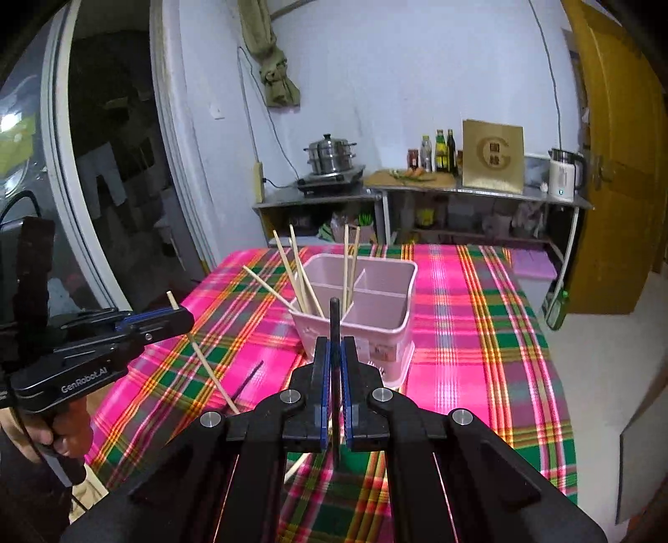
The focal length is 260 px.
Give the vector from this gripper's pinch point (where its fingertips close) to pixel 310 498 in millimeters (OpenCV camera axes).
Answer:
(-25, 200, 74)

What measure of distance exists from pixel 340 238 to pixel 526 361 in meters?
1.156

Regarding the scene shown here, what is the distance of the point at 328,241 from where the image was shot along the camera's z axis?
1427 millimetres

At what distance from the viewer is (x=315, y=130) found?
58.94 inches

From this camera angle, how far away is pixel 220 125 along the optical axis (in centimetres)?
106.7

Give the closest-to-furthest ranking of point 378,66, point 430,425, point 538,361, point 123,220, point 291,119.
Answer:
point 430,425 → point 538,361 → point 378,66 → point 291,119 → point 123,220

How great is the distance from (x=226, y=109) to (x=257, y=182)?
1.575ft

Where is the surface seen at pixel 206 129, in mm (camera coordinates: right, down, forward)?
(-625, -753, 1007)

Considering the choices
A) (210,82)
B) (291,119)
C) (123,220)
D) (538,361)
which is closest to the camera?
(538,361)

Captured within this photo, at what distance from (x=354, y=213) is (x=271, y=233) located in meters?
0.550

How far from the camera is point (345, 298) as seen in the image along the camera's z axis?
1.031ft

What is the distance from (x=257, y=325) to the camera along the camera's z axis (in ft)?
1.546

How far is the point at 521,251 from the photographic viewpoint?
1188mm

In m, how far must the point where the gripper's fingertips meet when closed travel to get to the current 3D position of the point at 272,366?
0.286

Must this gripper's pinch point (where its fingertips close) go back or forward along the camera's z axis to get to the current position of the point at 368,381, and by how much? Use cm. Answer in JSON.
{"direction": "back", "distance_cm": 4.2}

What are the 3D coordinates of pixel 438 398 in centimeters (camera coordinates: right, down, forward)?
(13.6, 15.1, 28.5)

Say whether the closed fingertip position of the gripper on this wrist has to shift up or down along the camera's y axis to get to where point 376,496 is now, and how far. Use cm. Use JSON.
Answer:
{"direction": "down", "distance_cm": 19.1}

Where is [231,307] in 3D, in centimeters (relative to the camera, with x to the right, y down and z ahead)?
(-22.1, 6.0, 53.4)

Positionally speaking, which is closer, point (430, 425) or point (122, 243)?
point (430, 425)

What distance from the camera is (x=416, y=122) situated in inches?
49.33

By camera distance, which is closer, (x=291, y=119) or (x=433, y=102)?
(x=433, y=102)

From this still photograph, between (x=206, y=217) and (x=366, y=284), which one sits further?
(x=206, y=217)

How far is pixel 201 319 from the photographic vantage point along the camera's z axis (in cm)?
51.4

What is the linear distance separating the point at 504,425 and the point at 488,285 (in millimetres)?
300

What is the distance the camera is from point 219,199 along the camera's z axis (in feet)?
3.874

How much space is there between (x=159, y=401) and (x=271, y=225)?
4.330 ft
